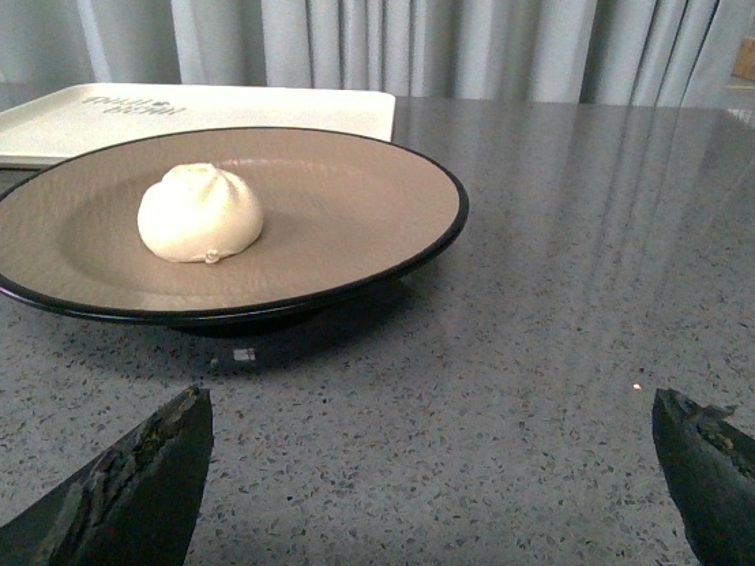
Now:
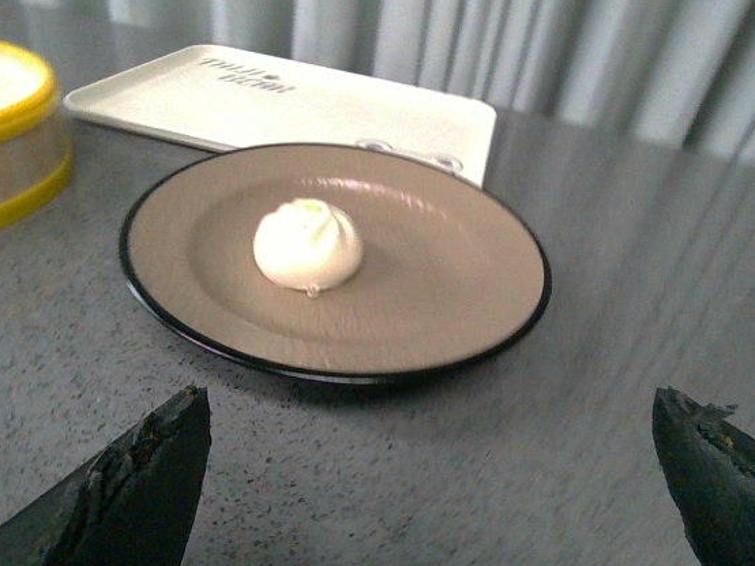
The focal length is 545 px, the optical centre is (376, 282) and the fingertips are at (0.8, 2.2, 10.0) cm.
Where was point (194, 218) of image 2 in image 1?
[66, 211]
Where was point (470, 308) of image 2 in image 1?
[386, 241]
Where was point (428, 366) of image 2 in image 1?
[341, 285]
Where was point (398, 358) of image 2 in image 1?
[309, 290]
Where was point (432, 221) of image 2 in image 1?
[338, 181]
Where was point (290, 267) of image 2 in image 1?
[182, 237]
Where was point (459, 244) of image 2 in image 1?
[369, 195]
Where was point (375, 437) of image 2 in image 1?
[306, 394]
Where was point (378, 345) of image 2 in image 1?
[287, 287]
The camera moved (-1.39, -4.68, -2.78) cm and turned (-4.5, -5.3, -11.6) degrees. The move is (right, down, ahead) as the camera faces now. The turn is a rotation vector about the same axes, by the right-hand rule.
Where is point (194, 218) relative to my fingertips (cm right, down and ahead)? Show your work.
In image 1: (66, 211)
Lens distortion: small
Without the rotation = (66, 211) rotated by (4.5, 5.3, 11.6) degrees = (148, 117)
Disparity in y = 117 − 218 = -101 px
Pixels from centre = 117 − 282 = -165 px
Depth = (focal length × move down − pixels from centre × move ahead) ÷ disparity = (545 × (-4.68) − (-165) × (-2.78)) ÷ (-101) = (-2550.6 − 458.7) ÷ (-101) = -3009.3 ÷ (-101) = 29.8 cm
Right of the camera = (x − centre x) × depth ÷ focal length = (194 − 376) × 29.8 ÷ 545 = -10.0 cm
Down from the camera = (y − centre y) × depth ÷ focal length = (218 − 282) × 29.8 ÷ 545 = -3.5 cm
Offset = (right, down, depth) − fingertips = (-10.0, -3.5, 29.8) − (0.8, 2.2, 10.0) = (-10.8, -5.7, 19.8) cm
Is that point where the fingertips would close? no
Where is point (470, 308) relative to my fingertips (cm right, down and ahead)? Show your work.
In image 1: (386, 241)
Lens distortion: small
Without the rotation = (386, 241) rotated by (4.5, 5.3, 11.6) degrees = (449, 205)
Disparity in y = 205 − 308 = -103 px
Pixels from centre = 205 − 282 = -77 px
Depth = (focal length × move down − pixels from centre × move ahead) ÷ disparity = (545 × (-4.68) − (-77) × (-2.78)) ÷ (-103) = (-2550.6 − 214.06) ÷ (-103) = -2764.66 ÷ (-103) = 26.8 cm
Right of the camera = (x − centre x) × depth ÷ focal length = (470 − 376) × 26.8 ÷ 545 = 4.6 cm
Down from the camera = (y − centre y) × depth ÷ focal length = (308 − 282) × 26.8 ÷ 545 = 1.3 cm
Offset = (right, down, depth) − fingertips = (4.6, 1.3, 26.8) − (0.8, 2.2, 10.0) = (3.8, -0.9, 16.8) cm
Is that point where the fingertips would close? no
